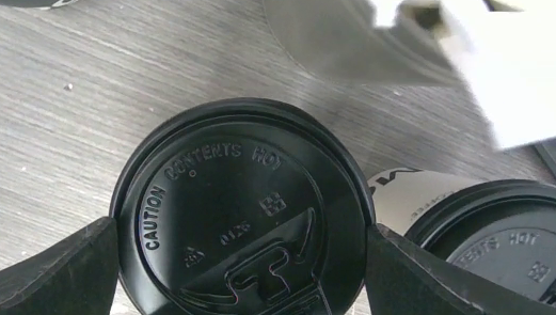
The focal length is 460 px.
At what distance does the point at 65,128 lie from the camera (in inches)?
9.72

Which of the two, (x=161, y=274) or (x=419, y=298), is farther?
(x=161, y=274)

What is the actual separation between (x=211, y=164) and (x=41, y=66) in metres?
0.16

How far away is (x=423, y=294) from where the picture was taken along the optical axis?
10.0cm

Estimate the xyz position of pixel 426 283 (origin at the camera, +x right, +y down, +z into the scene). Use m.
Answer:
(0.031, 0.027, 0.098)

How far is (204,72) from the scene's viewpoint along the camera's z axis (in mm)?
252

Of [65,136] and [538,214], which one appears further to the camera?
[65,136]

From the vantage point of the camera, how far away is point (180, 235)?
0.14 metres

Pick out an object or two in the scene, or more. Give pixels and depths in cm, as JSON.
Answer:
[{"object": "capped cup", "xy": [240, 237], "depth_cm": 13.9}]

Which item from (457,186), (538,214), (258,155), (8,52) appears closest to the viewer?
(258,155)

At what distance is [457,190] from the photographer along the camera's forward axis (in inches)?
6.90

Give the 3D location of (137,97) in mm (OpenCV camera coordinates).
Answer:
(-77, -33, 249)

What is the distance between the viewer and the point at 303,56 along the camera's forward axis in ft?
0.79

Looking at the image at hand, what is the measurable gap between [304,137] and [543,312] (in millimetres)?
77

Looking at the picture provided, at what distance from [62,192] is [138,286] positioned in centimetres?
13.8

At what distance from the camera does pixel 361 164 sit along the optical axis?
0.27m

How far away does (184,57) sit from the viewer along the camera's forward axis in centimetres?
24.9
